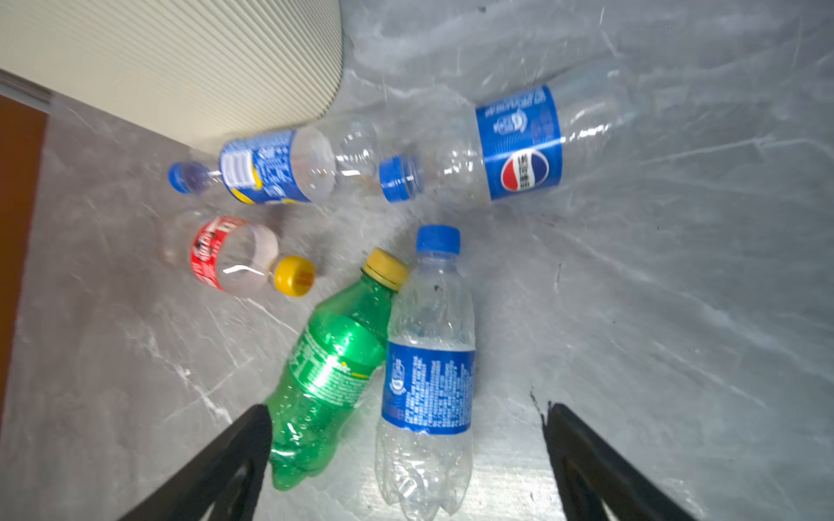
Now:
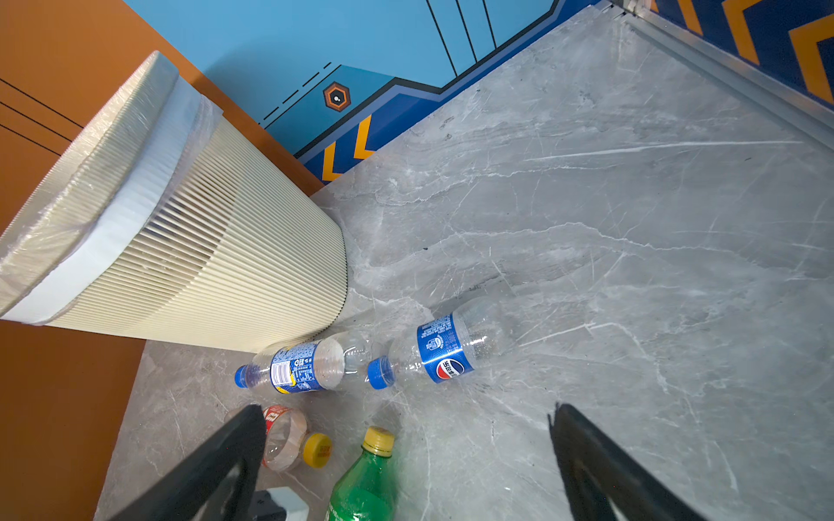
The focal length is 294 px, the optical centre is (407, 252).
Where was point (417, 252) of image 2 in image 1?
[466, 15]
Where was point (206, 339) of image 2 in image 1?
[100, 88]
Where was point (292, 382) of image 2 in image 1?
[256, 183]
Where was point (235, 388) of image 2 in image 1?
[175, 197]
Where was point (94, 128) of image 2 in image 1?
out of view
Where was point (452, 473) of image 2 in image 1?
[488, 321]
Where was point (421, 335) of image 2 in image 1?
[484, 114]
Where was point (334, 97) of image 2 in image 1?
out of view
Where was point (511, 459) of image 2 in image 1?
[581, 313]
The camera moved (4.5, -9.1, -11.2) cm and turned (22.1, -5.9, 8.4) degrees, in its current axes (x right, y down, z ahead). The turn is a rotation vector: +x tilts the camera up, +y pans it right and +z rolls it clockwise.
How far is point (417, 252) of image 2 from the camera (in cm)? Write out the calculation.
Same point in image 1: (466, 15)
Lens distortion: small, but non-square pixels can throw off triangulation
Estimated depth ≈ 41.4 cm
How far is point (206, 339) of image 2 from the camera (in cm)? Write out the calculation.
Same point in image 1: (100, 88)
Lens distortion: small, but non-square pixels can throw off triangulation
Estimated depth ≈ 36.9 cm
